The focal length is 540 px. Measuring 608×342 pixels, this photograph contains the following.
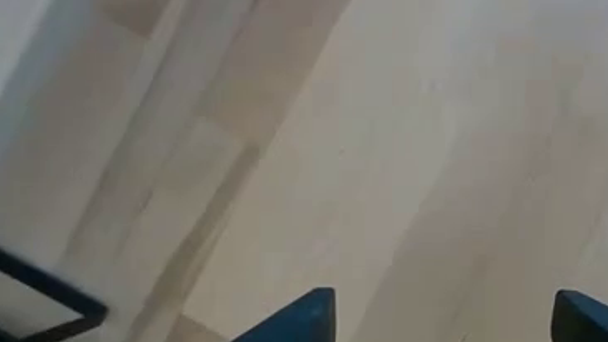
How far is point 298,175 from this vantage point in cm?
32.0

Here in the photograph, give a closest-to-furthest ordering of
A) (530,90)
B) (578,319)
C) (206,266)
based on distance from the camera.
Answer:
1. (578,319)
2. (530,90)
3. (206,266)

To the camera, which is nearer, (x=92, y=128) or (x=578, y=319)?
(x=578, y=319)

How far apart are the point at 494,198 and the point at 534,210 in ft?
0.079

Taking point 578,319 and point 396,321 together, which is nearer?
point 578,319

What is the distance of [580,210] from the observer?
0.288 metres

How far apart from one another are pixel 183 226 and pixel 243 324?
6.7cm

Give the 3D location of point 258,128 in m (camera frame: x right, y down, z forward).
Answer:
(-0.025, -0.024, 0.327)

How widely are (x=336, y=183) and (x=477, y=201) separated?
0.271 ft

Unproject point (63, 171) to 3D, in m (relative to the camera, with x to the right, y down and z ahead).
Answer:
(-0.139, 0.002, 0.345)

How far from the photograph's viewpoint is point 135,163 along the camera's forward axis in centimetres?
33.8

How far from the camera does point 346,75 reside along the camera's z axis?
322 mm

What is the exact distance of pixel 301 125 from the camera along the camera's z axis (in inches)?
12.72

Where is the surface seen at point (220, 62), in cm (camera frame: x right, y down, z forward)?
(-4.7, -6.3, 33.6)

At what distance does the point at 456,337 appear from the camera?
0.294m

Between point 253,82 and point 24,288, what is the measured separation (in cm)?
18.1

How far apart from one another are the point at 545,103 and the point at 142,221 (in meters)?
0.246

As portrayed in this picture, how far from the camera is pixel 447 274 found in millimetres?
299

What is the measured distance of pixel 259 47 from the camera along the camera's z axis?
1.091 feet

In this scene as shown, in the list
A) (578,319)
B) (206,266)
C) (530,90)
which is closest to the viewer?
(578,319)

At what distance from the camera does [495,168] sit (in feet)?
0.984

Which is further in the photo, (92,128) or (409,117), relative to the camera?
(92,128)

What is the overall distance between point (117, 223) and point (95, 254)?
23mm
